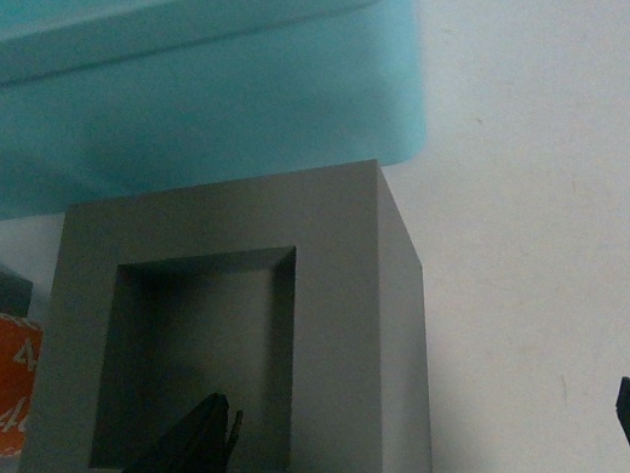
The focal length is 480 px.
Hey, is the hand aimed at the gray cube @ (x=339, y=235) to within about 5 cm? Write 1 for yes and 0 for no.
1
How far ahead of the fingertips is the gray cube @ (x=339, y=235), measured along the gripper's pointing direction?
1.1 in
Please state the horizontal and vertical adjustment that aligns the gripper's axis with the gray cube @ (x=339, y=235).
0.5 in to the left and 1.0 in up
